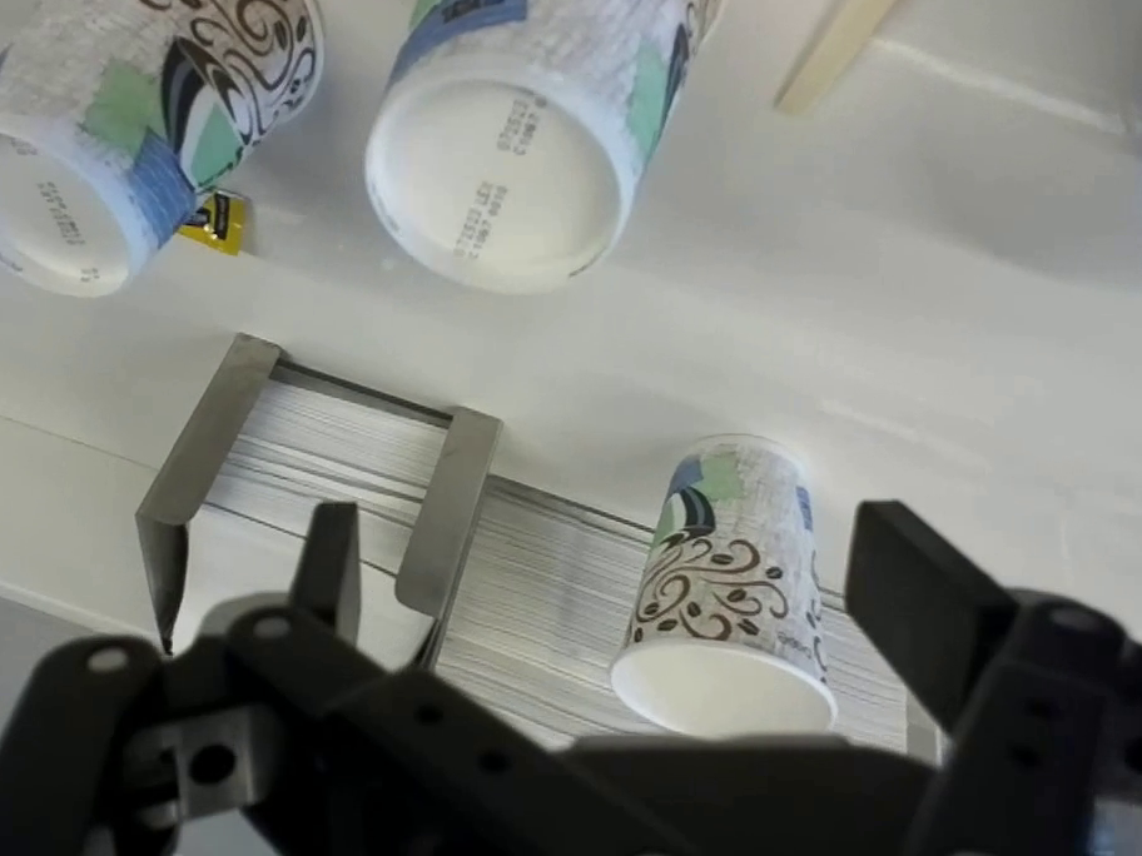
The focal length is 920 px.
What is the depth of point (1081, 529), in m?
0.402
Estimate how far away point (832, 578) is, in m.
0.474
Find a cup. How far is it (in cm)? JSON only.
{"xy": [719, 670], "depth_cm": 34.8}
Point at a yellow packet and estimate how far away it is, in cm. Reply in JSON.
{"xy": [218, 234], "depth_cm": 39.8}
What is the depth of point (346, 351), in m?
0.450
